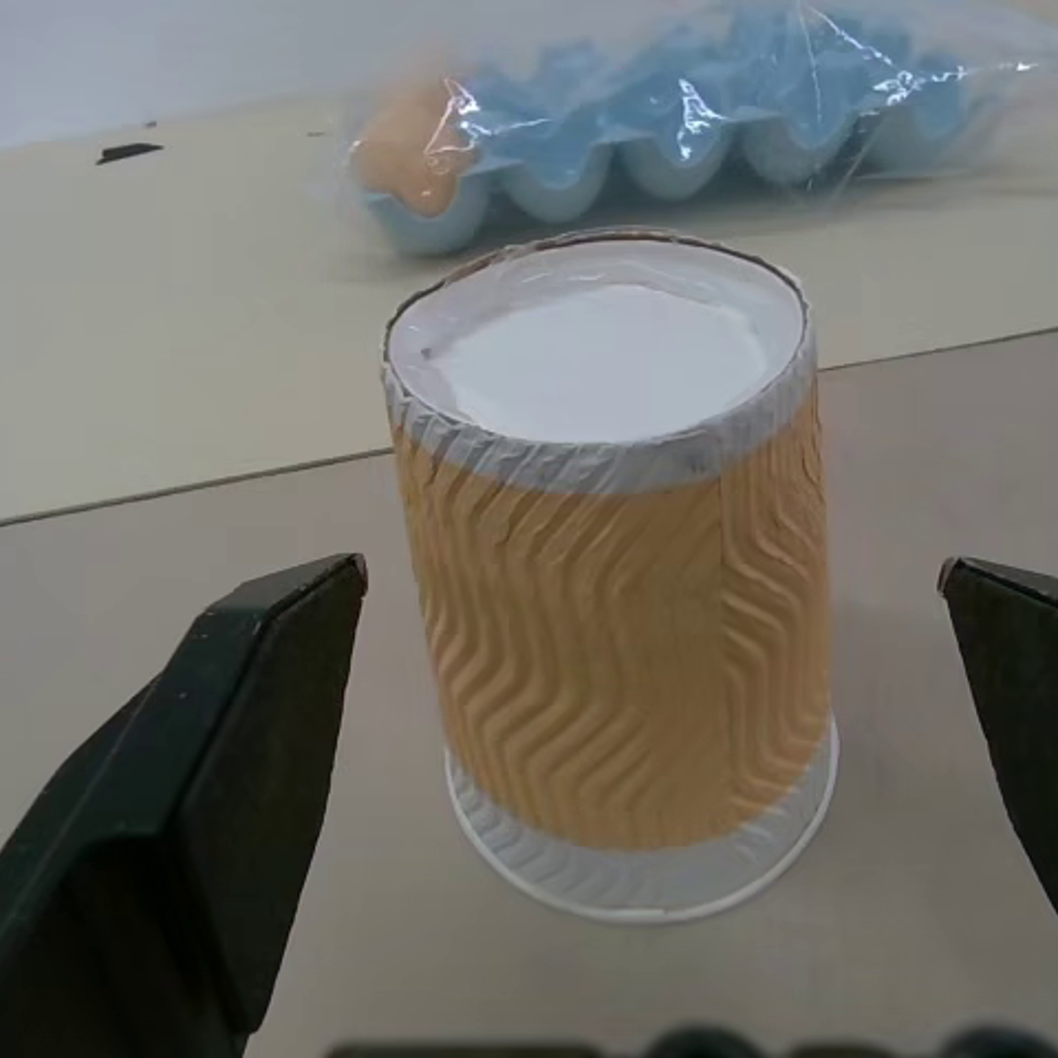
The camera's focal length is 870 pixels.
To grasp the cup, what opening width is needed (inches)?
approx. 2.2 in

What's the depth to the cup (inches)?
approx. 4.2 in

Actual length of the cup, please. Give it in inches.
approx. 4.2 in

